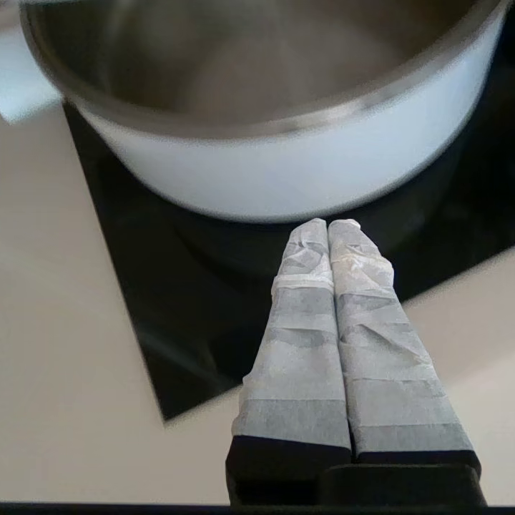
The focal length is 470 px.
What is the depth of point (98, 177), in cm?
37.5
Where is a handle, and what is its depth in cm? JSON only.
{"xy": [25, 94], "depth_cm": 30.1}
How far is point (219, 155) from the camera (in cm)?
25.8
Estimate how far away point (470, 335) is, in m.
0.30
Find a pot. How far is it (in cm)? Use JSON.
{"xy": [295, 122], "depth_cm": 23.8}
